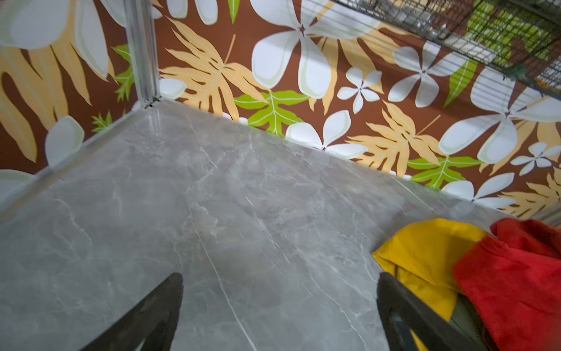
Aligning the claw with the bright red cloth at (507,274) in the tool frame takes 0.279 m to the right and 0.122 m down.
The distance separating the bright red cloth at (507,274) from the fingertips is 0.319 m.
